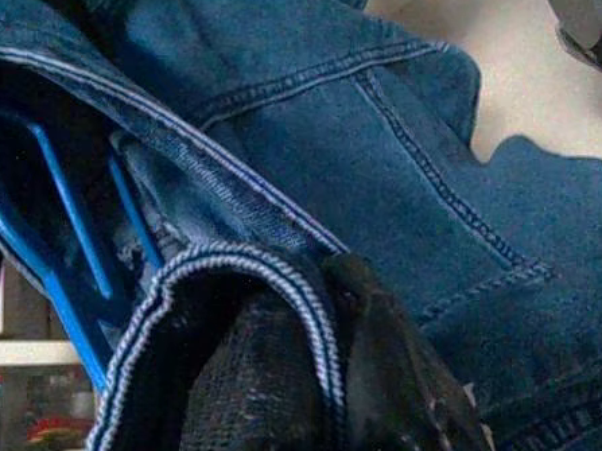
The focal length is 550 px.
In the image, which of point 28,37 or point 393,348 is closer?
point 393,348

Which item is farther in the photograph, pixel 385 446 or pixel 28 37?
pixel 28 37

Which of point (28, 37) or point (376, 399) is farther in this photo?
point (28, 37)

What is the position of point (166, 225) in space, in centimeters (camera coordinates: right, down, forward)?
(-3.8, 0.0, 15.1)

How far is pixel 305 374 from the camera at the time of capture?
0.208 feet

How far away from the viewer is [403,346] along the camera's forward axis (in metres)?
0.066

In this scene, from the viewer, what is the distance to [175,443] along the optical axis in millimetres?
66

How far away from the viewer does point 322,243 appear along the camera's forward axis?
0.100 m

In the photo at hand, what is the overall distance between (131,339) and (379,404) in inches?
1.20

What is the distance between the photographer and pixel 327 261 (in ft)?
0.279

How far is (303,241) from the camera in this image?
0.099 m

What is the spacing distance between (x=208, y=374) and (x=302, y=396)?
1.2 centimetres

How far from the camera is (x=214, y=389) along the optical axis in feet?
0.203

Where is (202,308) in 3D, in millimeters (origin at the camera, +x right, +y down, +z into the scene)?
(-13, 11, 69)

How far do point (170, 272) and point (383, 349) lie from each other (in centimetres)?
2.8

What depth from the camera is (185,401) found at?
0.223 ft

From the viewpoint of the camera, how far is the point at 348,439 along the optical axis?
0.061 meters

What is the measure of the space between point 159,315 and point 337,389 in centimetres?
2.3

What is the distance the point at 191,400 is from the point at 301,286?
1.9cm

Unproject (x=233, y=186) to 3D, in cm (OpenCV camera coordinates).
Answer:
(-1.4, -0.8, 11.4)
